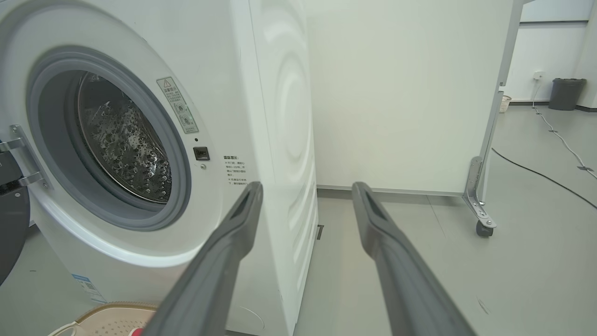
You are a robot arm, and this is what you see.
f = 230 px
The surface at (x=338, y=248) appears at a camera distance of 78.6 cm.
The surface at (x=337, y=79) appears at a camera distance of 79.0 cm.
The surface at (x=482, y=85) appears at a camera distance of 69.6 cm.
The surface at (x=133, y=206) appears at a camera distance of 51.0 cm.
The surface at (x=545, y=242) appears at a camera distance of 70.8 cm.
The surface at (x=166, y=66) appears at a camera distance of 28.7 cm.
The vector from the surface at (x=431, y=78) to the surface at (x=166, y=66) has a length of 76.9 cm.
